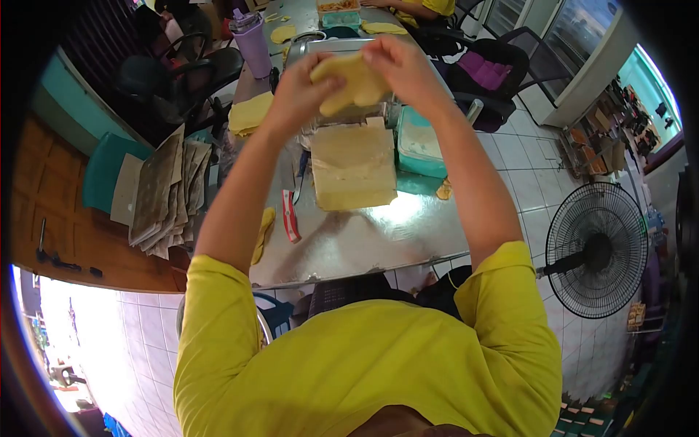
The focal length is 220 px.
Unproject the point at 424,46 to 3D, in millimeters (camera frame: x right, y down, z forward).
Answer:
(435, -1069, 1007)

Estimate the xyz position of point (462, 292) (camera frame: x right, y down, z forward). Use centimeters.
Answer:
(15.8, 10.3, 28.2)

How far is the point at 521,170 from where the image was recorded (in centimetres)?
122.7

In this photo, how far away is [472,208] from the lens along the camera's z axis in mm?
250

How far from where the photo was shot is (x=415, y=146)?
51.8cm

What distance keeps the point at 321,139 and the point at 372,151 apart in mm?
110

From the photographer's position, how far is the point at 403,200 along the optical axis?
1726 millimetres

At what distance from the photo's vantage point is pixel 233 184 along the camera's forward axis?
232 mm

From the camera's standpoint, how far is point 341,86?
0.250 metres

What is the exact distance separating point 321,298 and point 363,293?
102mm

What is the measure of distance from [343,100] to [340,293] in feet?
1.346

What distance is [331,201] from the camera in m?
0.469

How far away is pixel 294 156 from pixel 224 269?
34.1 centimetres

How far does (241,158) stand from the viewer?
0.231 m

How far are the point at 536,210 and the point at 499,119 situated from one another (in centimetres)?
82.1

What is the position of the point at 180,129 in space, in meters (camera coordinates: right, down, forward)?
(-0.691, -0.365, 0.643)

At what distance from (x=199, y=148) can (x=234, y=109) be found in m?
0.363

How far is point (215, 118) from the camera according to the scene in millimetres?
1278
